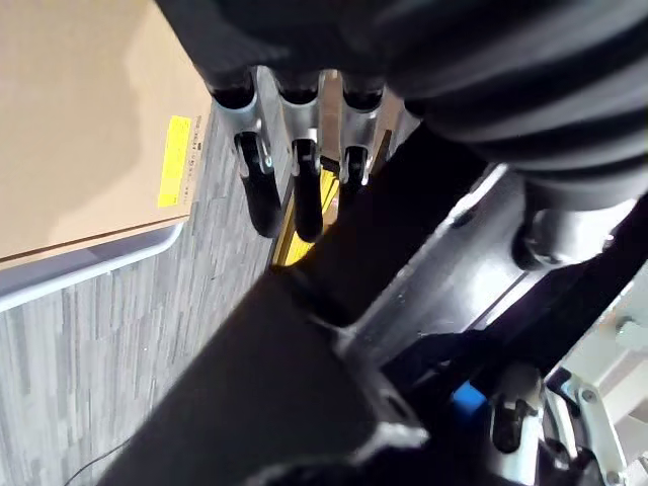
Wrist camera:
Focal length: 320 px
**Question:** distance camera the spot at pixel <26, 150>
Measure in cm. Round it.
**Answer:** 24 cm

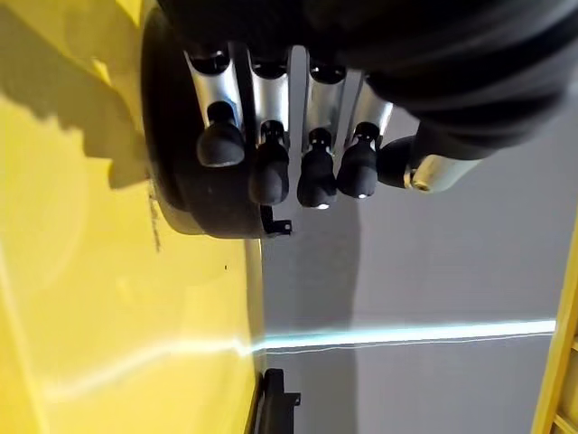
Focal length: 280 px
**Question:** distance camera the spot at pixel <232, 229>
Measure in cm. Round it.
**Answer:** 16 cm

